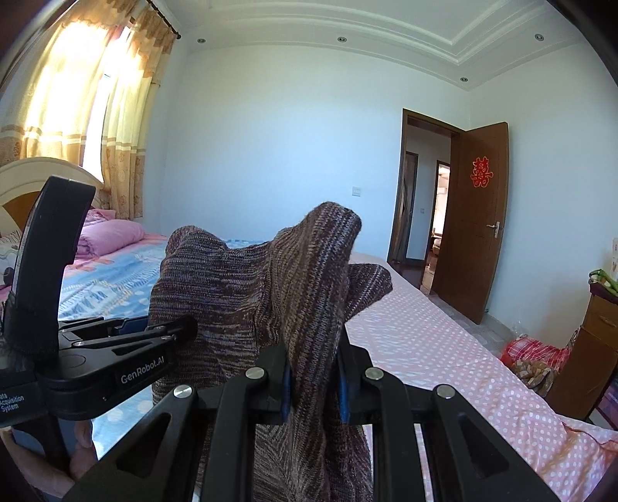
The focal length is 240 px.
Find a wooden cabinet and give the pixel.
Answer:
(587, 348)

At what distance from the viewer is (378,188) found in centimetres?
219.8

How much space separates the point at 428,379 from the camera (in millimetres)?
364

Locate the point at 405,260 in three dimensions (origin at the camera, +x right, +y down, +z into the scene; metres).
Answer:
(1.669, -0.086, 3.992)

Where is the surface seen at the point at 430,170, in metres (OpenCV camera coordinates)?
(2.127, -1.705, 3.614)

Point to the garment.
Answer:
(309,278)

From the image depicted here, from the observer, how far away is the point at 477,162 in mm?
1834

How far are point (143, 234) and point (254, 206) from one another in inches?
44.97

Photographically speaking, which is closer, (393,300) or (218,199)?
(393,300)

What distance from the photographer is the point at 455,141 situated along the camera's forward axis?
7.155 ft

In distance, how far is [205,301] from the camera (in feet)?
0.47

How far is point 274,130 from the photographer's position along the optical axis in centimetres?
200.4

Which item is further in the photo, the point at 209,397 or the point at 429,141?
the point at 429,141

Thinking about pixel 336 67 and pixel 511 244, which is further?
pixel 336 67

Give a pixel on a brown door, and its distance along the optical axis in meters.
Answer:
(479, 247), 1.897 meters

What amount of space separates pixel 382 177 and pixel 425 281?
1825mm

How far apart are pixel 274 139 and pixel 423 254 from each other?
327.5 cm

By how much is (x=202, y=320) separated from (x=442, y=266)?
9.587ft

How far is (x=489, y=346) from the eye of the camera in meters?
1.40

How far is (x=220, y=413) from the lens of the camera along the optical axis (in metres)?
0.05
